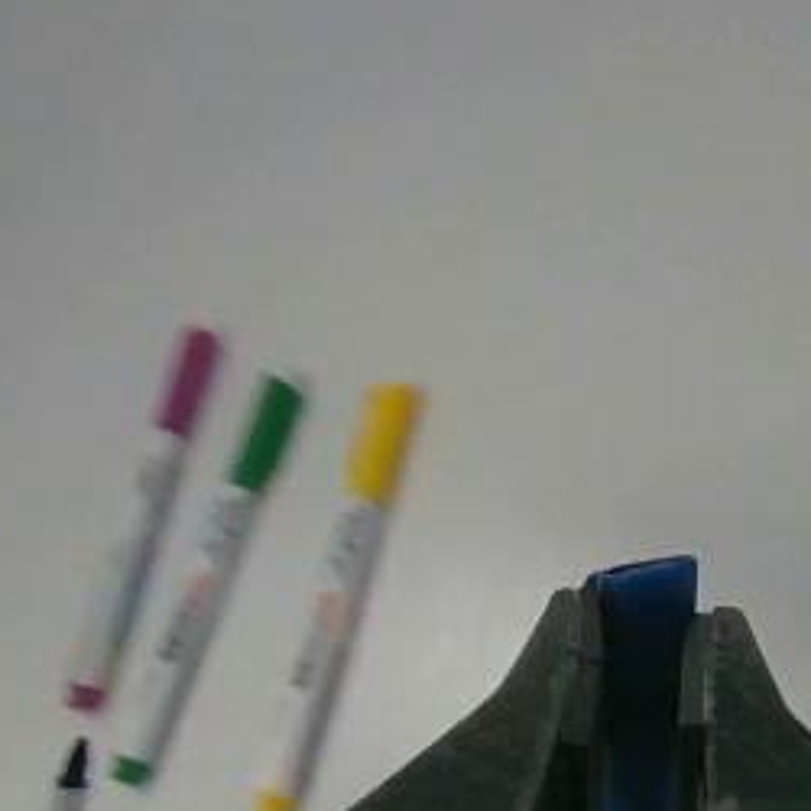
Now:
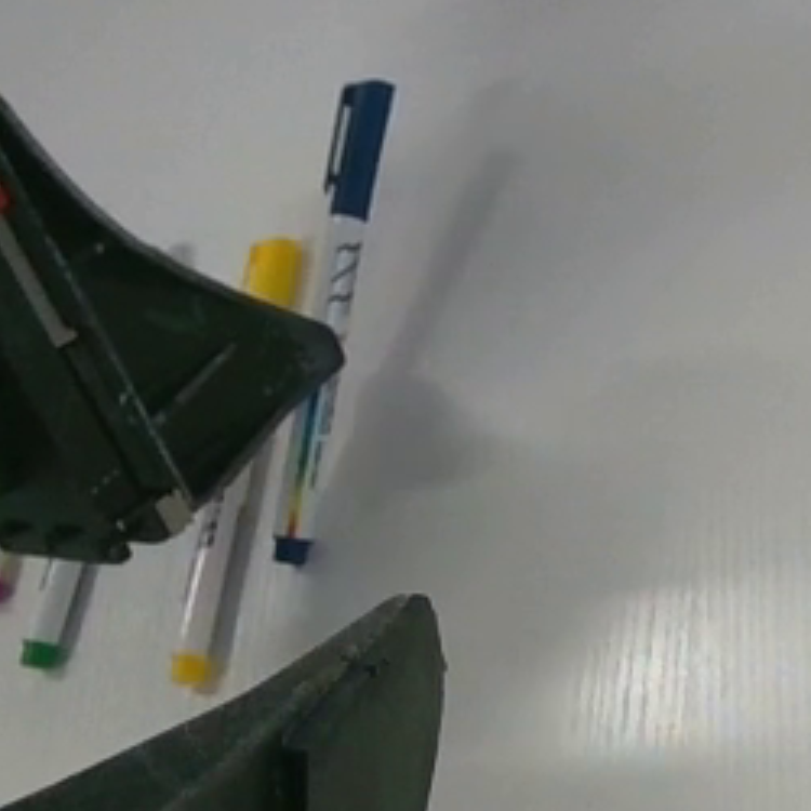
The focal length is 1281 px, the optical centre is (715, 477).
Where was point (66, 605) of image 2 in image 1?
[159, 723]
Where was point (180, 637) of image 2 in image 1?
[269, 774]
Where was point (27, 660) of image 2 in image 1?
[116, 774]
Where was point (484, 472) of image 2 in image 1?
hidden
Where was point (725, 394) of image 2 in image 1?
out of view
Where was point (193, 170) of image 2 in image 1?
[318, 301]
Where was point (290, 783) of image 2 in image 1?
on the gripper
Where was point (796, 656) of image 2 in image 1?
out of view
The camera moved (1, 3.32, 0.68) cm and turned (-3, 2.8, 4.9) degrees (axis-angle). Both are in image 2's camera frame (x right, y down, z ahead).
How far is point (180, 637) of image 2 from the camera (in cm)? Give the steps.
In image 1: (269, 774)
Lens distortion: small
Without the rotation = (269, 774) rotated by (3, -2.8, -4.9) degrees = (228, 749)
Shift in y = 749 - 637 = 112 px
Pixels from centre = 749 - 477 = 272 px
Depth = (focal length * move down - pixels from centre * move ahead) / shift = (1281 * 3.32 - 272 * 0.68) / 112 = (4252.92 - 184.96) / 112 = 4067.96 / 112 = 36.3 cm
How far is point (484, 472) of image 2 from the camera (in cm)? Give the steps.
In image 1: hidden, so can't triangulate
Estimated depth ~ 34.7 cm
